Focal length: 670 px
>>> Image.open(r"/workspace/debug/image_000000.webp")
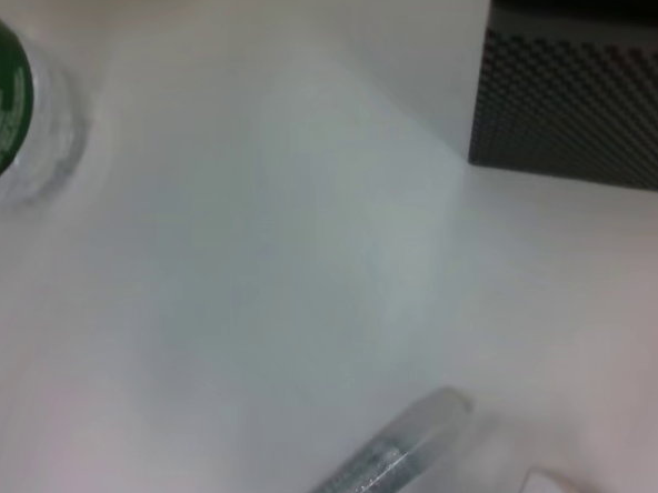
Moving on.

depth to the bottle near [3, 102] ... 6.9 inches
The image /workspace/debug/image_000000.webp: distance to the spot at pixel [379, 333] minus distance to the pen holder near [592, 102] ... 2.9 inches
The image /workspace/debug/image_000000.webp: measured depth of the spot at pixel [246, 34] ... 8.1 inches
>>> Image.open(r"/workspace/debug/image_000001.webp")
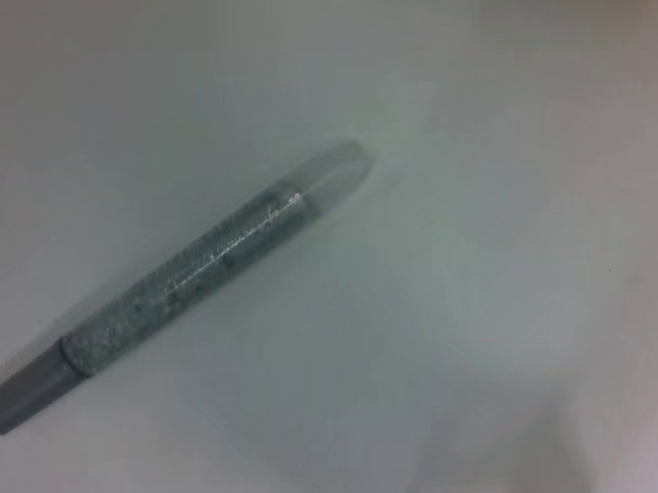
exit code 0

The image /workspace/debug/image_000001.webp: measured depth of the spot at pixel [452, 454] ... 7.3 inches
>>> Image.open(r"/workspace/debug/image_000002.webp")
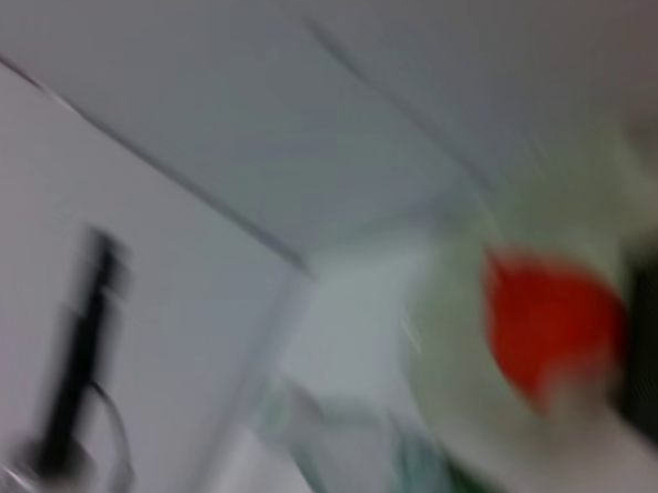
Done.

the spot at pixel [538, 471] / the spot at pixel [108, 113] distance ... 23.1 inches
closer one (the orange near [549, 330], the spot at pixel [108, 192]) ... the orange near [549, 330]
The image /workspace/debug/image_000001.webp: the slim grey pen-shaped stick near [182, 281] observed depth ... 7.2 inches
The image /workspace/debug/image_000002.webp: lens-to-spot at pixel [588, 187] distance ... 20.2 inches
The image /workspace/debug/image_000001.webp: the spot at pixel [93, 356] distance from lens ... 7.3 inches
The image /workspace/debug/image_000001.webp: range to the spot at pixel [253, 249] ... 7.2 inches
